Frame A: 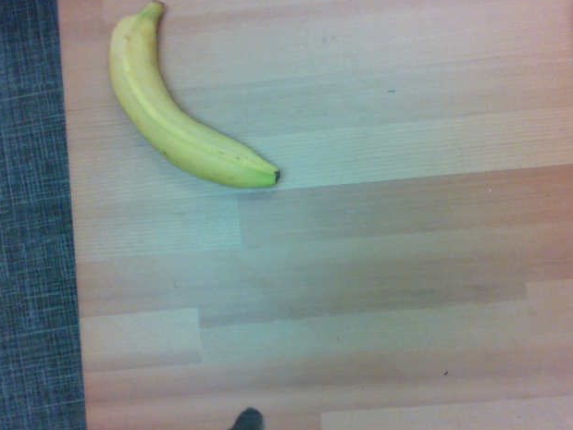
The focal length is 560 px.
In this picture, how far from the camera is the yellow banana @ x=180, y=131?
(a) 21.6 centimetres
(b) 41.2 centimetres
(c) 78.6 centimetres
b

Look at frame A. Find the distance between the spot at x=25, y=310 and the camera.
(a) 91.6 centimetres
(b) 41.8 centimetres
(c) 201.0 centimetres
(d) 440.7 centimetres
a

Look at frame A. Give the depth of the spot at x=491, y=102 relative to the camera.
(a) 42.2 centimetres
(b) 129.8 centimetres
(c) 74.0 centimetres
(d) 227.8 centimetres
a

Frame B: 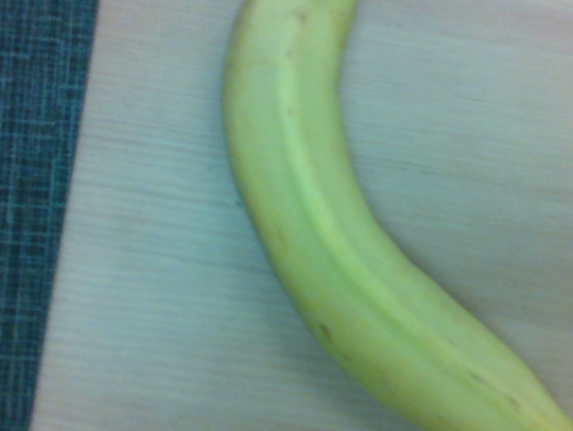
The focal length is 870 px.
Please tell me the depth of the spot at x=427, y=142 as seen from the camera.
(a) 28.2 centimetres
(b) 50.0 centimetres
a

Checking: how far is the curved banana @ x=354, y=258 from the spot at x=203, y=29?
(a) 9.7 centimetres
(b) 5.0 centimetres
a

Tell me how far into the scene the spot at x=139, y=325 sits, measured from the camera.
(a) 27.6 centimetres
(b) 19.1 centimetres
a

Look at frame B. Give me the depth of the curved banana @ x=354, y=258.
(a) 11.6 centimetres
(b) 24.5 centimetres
b

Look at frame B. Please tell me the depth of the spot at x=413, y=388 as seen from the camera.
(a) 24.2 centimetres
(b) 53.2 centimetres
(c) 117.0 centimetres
a

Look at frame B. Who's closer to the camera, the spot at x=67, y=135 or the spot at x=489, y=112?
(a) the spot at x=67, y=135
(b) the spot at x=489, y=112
b

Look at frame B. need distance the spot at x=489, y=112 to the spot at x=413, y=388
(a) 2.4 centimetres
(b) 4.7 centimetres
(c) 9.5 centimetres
c

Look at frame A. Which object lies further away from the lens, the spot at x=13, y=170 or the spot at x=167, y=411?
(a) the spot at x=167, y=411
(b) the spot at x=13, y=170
b

